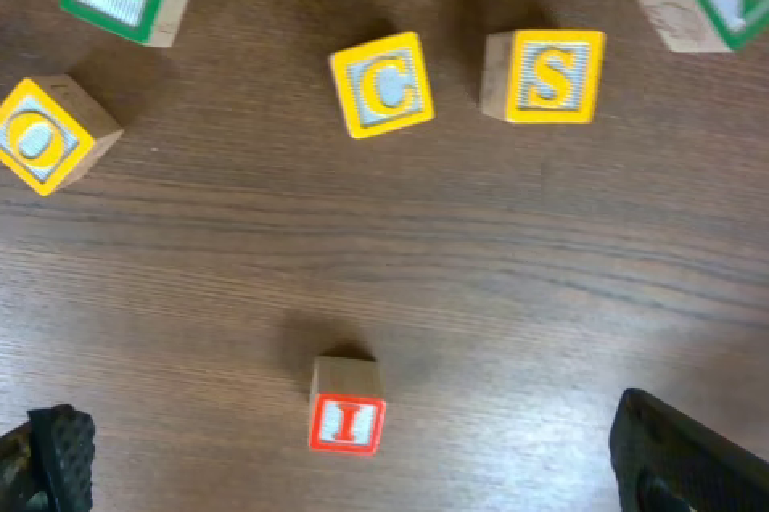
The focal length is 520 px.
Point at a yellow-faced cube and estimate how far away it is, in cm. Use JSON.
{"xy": [50, 132], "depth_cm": 18.1}
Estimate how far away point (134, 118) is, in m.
0.212
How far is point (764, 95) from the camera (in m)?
0.219
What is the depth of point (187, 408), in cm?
25.8
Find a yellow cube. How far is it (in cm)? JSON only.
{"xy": [544, 63], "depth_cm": 18.2}
